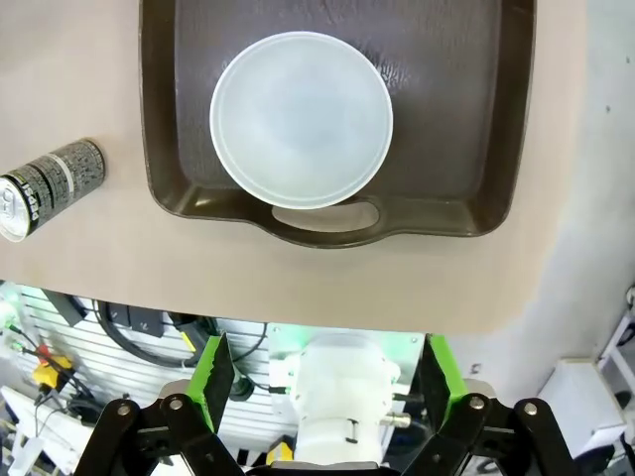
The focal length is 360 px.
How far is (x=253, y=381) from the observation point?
0.62m

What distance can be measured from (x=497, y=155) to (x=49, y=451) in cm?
148.2

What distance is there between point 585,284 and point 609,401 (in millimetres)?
654

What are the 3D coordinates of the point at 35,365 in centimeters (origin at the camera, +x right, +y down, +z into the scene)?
(-70.9, 29.6, 65.1)

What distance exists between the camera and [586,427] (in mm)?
1223

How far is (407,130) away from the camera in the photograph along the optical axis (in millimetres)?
258

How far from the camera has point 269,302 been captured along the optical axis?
34.8 cm

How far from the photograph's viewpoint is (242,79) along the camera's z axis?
0.718 feet

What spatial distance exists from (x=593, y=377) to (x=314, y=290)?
1926 millimetres

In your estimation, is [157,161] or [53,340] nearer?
[157,161]

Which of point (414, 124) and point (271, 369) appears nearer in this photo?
point (414, 124)

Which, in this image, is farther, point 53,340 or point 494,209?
point 53,340

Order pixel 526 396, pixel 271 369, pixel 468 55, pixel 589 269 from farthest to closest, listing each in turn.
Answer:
pixel 526 396 → pixel 589 269 → pixel 271 369 → pixel 468 55

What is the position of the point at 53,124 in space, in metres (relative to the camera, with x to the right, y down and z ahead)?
(-0.267, -0.120, 0.271)

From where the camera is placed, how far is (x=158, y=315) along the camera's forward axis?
0.54 m

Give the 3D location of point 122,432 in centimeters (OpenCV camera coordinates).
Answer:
(-5.5, 5.2, 8.0)

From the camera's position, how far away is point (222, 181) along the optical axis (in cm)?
28.9

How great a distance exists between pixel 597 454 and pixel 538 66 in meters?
1.97

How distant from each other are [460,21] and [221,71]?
0.18 meters

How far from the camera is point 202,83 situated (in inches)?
9.86

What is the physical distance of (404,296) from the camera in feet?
1.09

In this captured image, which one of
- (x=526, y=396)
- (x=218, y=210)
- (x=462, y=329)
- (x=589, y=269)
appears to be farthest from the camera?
(x=526, y=396)

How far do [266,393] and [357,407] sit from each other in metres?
0.27
